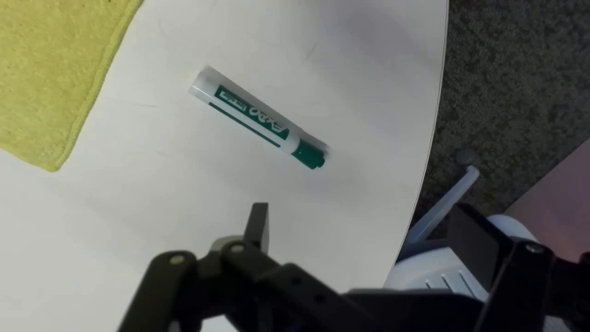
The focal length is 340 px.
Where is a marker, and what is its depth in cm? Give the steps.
Position in the image: (256, 118)
Edge pixels: (196, 77), (324, 162)
Apparent size = √((324 − 196)² + (162 − 77)²) = 154 px
True size ≈ 11.9 cm
Depth = focal length × true size ÷ apparent size = 340 × 11.9 ÷ 154 = 26.3 cm
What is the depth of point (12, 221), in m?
0.290
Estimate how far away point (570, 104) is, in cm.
109.3
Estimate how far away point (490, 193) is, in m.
1.196
